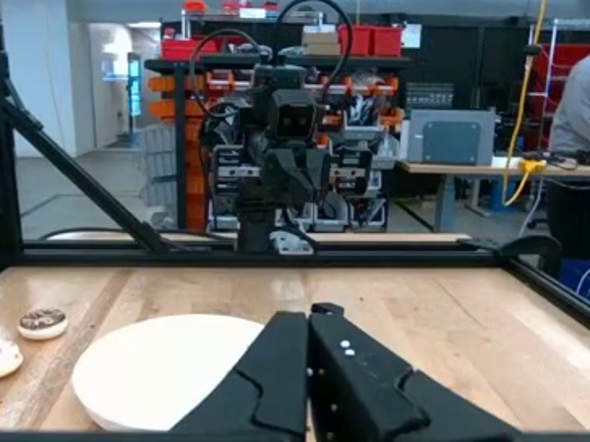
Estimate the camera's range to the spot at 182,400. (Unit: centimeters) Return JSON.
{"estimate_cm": 41.0}

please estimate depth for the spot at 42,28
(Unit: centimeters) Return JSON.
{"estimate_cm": 467.5}

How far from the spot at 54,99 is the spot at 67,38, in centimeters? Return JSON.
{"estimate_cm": 57.3}

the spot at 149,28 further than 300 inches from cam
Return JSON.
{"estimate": false}

